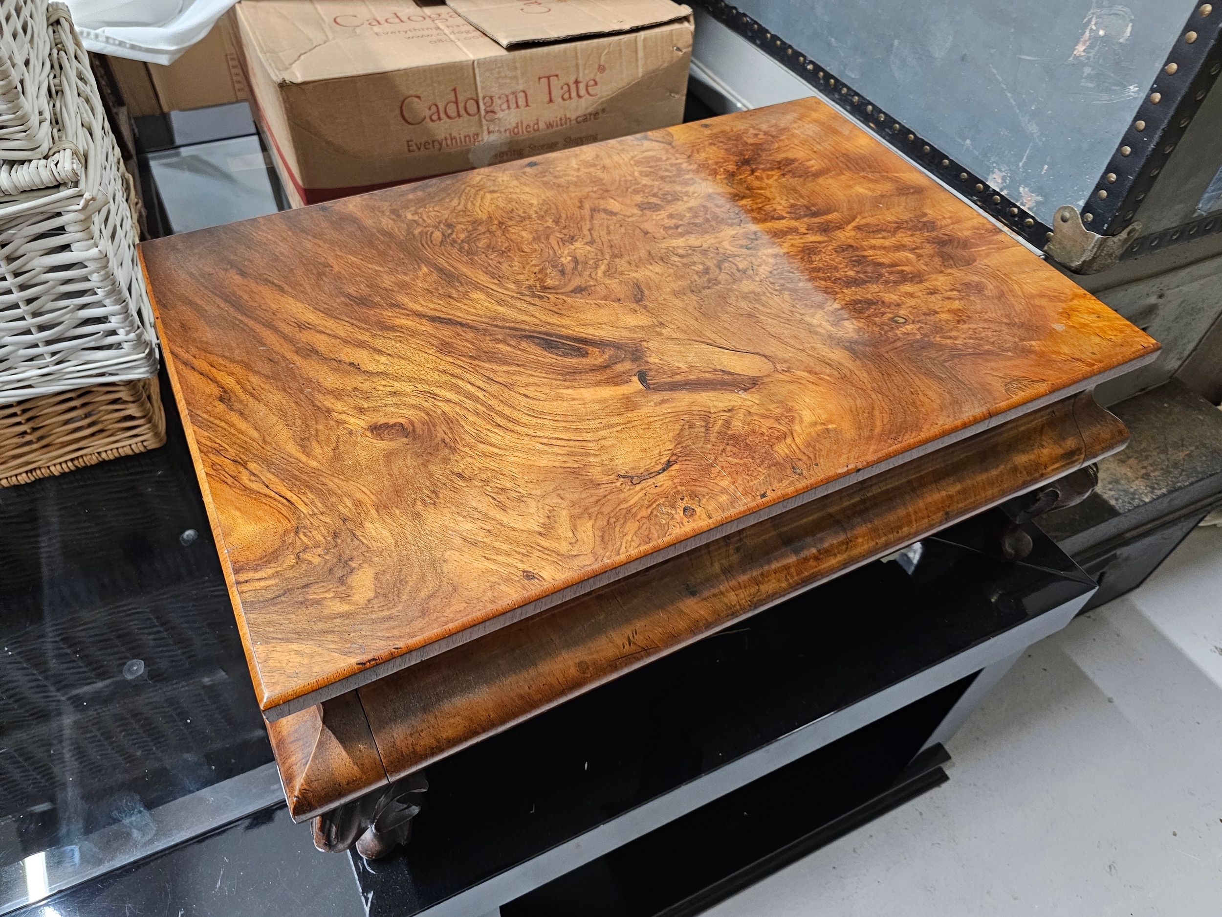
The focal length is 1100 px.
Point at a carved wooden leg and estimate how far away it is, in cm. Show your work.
Position in the image: (373, 819)
Edge pixels: (316, 846), (428, 788)
Apparent size = √((428 - 316)² + (846 - 788)²) = 126 px
Actual size ≈ 8.6 cm
Distance = focal length · actual size / apparent size = 1100 · 8.6 / 126 = 75.1 cm
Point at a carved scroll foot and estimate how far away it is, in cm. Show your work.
Position in the image: (1034, 509)
Edge pixels: (991, 544), (1098, 466)
Apparent size = √((1098 - 991)² + (544 - 466)²) = 132 px
Actual size ≈ 11.5 cm
Distance = focal length · actual size / apparent size = 1100 · 11.5 / 132 = 95.8 cm
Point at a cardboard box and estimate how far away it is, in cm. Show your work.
Position in the image: (184, 78)
Edge pixels: (120, 91), (240, 66)
Apparent size = √((240 - 120)² + (91 - 66)²) = 123 px
Actual size ≈ 14.2 cm
Distance = focal length · actual size / apparent size = 1100 · 14.2 / 123 = 127.0 cm
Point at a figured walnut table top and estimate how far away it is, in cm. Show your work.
Position in the image: (582, 370)
Edge pixels: (201, 466), (1051, 268)
Apparent size = √((1051 - 201)² + (466 - 268)²) = 873 px
Actual size ≈ 62.7 cm
Distance = focal length · actual size / apparent size = 1100 · 62.7 / 873 = 79.0 cm
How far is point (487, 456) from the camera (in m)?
0.734
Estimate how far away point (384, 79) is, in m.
1.055
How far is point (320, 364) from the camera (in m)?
0.777
